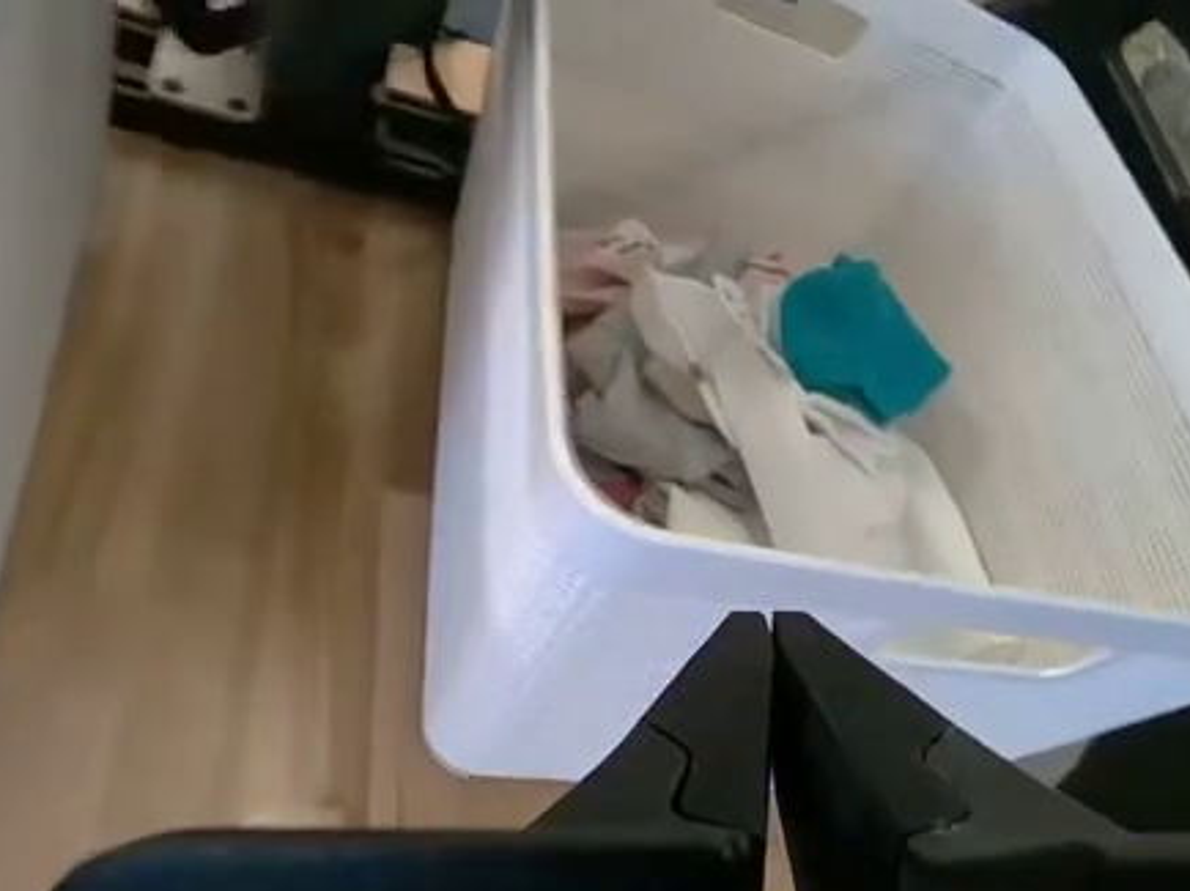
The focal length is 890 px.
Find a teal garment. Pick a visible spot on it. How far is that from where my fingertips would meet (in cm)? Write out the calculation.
Where the fingertips would meet: at (776, 656), depth ~ 11.0 cm
Teal garment: at (856, 346), depth ~ 44.0 cm
Ahead = object depth - fingertip depth = 44.0 - 11.0 = 33.0 cm
Right of the fingertips ~ 7.1 cm
Down from the fingertips ~ -9.5 cm
Straight-line distance = sqrt(ahead**2 + right**2 + down**2) = sqrt(33.0**2 + 7.1**2 + (-9.5)**2) = 35.1 cm
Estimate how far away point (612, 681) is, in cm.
25.5
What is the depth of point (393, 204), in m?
0.510
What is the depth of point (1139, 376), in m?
0.429
